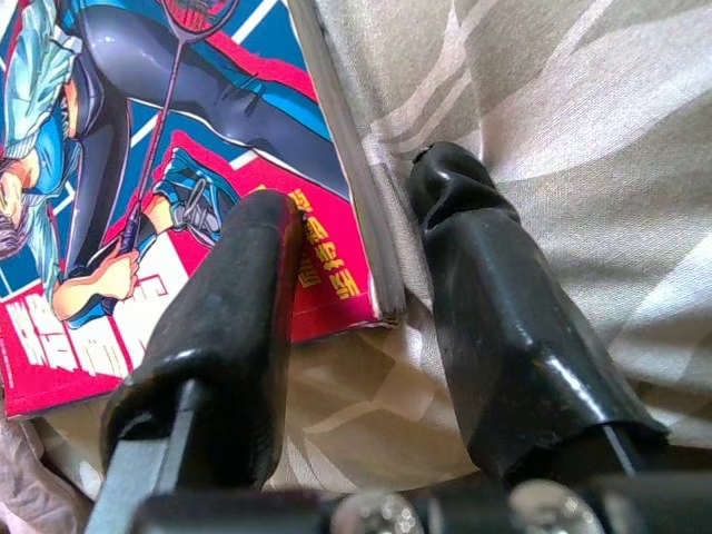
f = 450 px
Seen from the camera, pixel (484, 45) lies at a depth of 0.085 m.
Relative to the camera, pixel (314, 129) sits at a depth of 0.098 m.
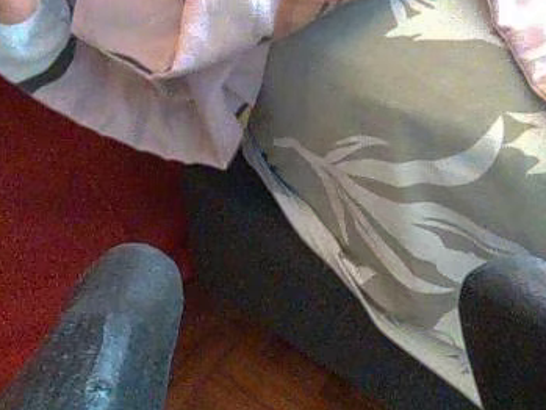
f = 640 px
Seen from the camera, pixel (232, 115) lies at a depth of 0.400 m.
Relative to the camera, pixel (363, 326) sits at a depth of 0.504 m.
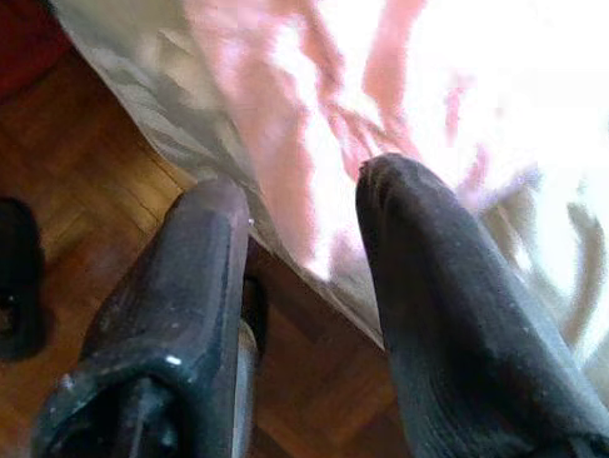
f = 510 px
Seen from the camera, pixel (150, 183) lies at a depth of 0.675 m.
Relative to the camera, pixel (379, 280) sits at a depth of 0.088 m.
